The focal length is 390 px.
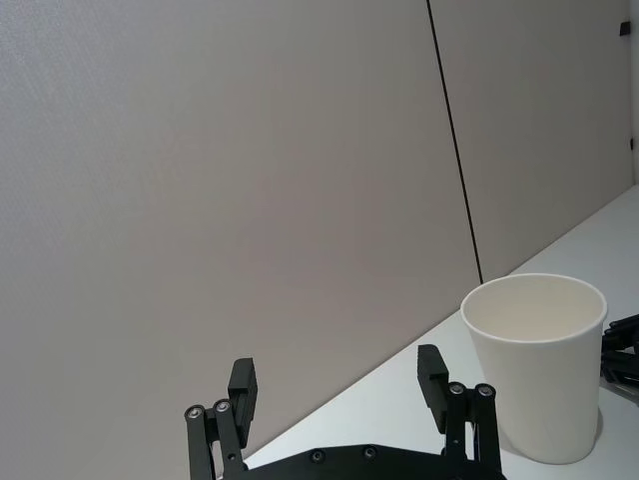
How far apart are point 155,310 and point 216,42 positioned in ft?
0.71

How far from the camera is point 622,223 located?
57.5 cm

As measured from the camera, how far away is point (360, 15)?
376mm

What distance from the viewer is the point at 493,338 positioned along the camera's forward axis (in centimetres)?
23.4

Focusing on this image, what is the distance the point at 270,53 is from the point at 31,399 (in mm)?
317

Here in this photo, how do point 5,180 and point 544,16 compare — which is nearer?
point 5,180

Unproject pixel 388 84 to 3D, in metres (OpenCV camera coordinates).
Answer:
(0.069, -0.153, 0.400)

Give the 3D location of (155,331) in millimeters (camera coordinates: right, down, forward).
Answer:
(-130, 76, 306)

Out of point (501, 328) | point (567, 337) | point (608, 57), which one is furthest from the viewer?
point (608, 57)

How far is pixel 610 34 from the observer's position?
599 millimetres

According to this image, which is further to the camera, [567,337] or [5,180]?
[5,180]

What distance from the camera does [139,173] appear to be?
0.29 metres

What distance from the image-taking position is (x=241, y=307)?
0.34 meters

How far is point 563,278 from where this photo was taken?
0.27 m

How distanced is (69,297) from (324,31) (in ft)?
1.00

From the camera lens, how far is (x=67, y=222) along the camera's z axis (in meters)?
0.27

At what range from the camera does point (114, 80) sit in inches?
11.00

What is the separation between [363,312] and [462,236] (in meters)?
0.16

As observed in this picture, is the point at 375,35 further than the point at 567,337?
Yes

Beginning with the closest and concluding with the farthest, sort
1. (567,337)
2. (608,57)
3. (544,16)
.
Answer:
(567,337) → (544,16) → (608,57)

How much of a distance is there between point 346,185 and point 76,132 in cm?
22.7

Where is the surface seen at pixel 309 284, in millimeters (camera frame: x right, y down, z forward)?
(-12, 47, 373)

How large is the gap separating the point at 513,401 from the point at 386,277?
0.18 meters
